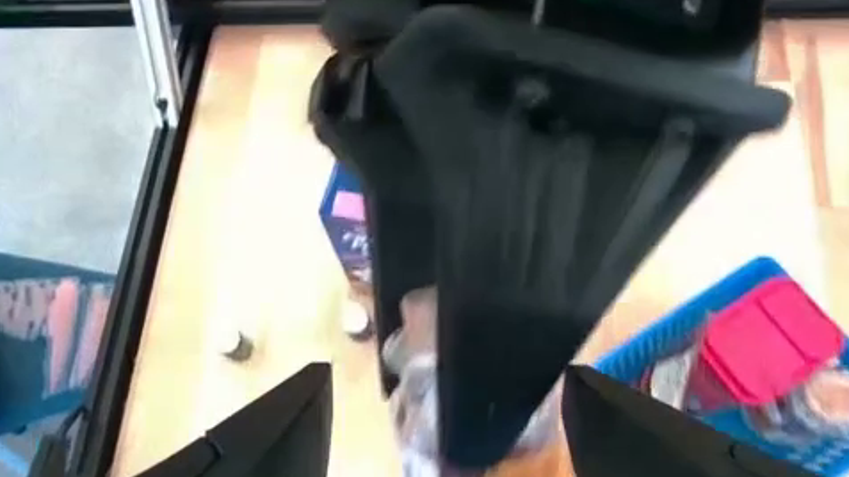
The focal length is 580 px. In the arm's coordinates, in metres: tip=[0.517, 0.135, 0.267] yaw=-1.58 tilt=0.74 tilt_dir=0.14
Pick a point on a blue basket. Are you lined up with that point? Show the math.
Blue basket: at (832, 456)
Going straight down, the gripper lands at: (454, 391)
Error right in the image ≈ 0.191 m
Error up in the image ≈ 0.008 m (as if seen from straight overhead; perspective puts the point's pixel below the landing spot)
Image right, in the arm's axes = (cos(yaw), sin(yaw)) = (cos(-1.58), sin(-1.58)) = (-0.009, -1.000)
Image up, in the arm's axes = (-sin(yaw), cos(yaw)) = (1.000, -0.009)
Move = error right × image right + error up × image up = 0.191 × (-0.009, -1.000) + 0.008 × (1.000, -0.009) = (0.006, -0.191) m
New position = tip + move = (0.517, 0.135) + (0.006, -0.191) = (0.523, -0.056) m
Distance to move = √(0.006² + (-0.191)²) = 0.191 m
Lined up (within 0.02 m)? 0.191 ≥ 0.02, so no
